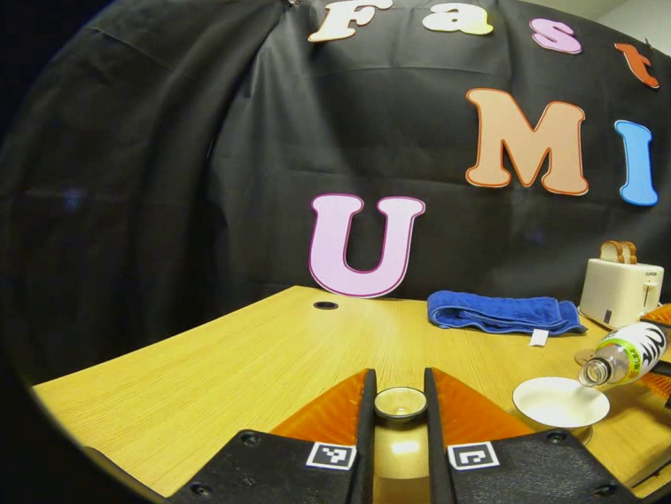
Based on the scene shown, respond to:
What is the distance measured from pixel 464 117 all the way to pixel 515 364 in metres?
0.654

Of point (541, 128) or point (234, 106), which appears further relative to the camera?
point (234, 106)

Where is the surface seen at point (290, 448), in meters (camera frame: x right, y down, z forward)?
(-0.020, 0.073, 0.073)

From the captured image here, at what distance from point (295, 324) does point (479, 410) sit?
1.381 ft

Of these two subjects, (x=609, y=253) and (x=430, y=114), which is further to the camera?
(x=430, y=114)

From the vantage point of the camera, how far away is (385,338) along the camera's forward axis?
0.444 m

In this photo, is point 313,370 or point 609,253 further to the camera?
point 609,253

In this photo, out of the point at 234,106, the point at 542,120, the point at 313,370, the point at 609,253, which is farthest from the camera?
the point at 234,106

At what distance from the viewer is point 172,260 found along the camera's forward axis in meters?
0.618

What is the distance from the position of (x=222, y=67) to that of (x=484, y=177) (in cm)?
81.0

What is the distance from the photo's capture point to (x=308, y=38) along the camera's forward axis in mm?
734

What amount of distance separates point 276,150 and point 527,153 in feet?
2.243

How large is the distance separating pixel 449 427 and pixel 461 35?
1.027 metres

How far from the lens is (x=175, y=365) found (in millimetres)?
282

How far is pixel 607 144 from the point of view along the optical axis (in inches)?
17.77

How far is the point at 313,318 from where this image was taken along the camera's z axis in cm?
52.7

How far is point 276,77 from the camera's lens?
29.20 inches

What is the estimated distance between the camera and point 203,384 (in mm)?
256

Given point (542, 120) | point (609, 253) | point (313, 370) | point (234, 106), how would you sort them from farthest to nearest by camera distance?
point (234, 106) → point (542, 120) → point (609, 253) → point (313, 370)

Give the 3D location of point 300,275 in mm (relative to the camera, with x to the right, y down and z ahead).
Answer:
(-98, 73, 784)

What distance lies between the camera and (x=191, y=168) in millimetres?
624

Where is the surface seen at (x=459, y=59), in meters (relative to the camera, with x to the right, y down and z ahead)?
(0.315, -0.640, 0.581)

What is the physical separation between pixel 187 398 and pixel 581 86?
1.139 meters
